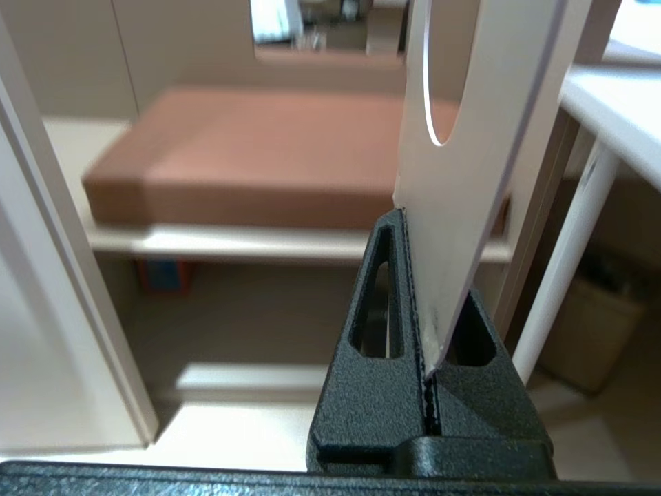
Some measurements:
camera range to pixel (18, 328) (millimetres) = 700
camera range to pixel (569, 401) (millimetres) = 990
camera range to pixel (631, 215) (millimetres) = 1307
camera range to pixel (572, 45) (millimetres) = 537
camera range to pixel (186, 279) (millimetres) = 1145
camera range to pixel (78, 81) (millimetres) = 1096
